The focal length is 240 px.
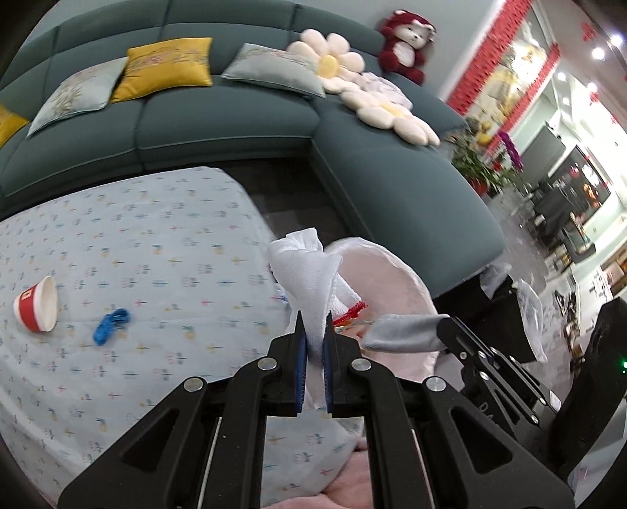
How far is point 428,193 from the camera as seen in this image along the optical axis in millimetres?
738

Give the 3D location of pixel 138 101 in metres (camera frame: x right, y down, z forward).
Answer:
(-0.681, -0.591, 0.600)

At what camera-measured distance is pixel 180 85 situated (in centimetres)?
66.4

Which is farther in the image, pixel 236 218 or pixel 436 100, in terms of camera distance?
pixel 436 100

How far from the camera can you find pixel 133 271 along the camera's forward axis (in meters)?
0.281

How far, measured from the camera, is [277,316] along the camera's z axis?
0.322 meters

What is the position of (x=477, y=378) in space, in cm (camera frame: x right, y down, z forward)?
(8.9, 6.7, 9.7)

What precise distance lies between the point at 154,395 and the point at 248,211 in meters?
0.335

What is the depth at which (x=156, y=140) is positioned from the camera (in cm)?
61.4

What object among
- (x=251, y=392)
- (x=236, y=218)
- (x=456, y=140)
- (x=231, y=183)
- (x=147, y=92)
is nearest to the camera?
(x=251, y=392)

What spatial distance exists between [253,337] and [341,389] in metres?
0.251

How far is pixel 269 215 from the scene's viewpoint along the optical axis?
1.023 metres

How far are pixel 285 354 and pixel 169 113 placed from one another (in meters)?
0.890

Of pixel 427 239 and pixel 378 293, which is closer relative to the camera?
pixel 378 293

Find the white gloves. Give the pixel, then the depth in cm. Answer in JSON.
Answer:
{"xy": [314, 270], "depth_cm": 10.3}

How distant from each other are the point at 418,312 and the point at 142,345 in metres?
0.451

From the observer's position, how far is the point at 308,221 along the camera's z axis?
1.077 metres

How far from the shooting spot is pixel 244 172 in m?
1.114
